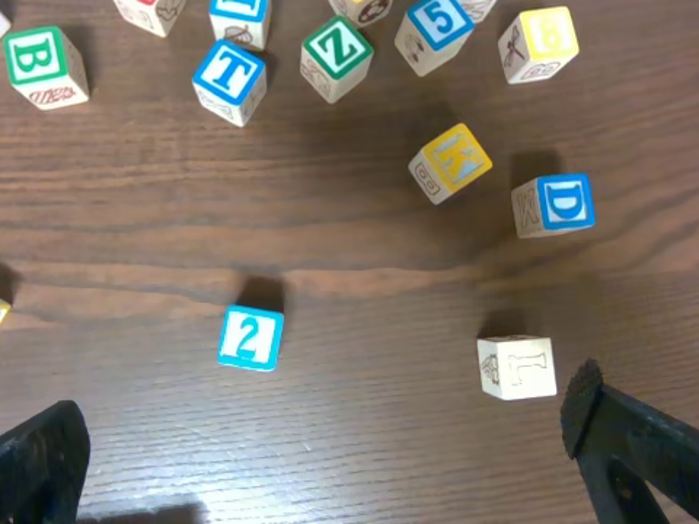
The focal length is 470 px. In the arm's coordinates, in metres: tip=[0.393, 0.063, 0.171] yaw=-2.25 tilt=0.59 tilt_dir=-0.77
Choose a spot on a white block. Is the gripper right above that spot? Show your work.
White block: pixel (517, 368)
Where the gripper would land: (297, 370)
Offset right in the picture ≈ 0.116 m
Offset up in the picture ≈ 0.004 m
Picture right, in the arm's axes = (cos(yaw), sin(yaw)) = (cos(-2.25), sin(-2.25)) = (-0.628, -0.778)
Picture up, in the arm's axes = (-sin(yaw), cos(yaw)) = (0.778, -0.628)
Move = offset right × picture right + offset up × picture up = 0.116 × (-0.628, -0.778) + 0.004 × (0.778, -0.628) = (-0.070, -0.093) m
New position = tip + move = (0.393, 0.063) + (-0.070, -0.093) = (0.323, -0.030) m
Distance to move = √((-0.070)² + (-0.093)²) = 0.116 m
Lined up (within 0.02 m)? 0.116 ≥ 0.02, so no
